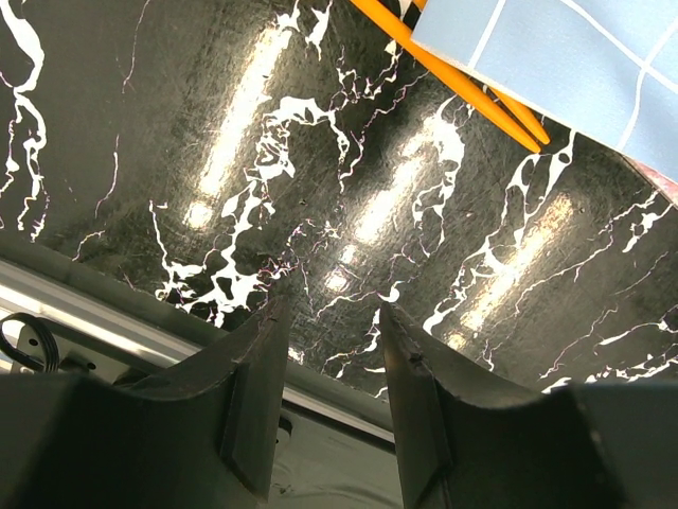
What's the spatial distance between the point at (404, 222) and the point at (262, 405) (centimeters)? They're about 15.9 cm apart.
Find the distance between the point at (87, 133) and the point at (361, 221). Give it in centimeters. Around 16.0 cm.
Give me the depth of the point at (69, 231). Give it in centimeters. That's 25.1 cm.
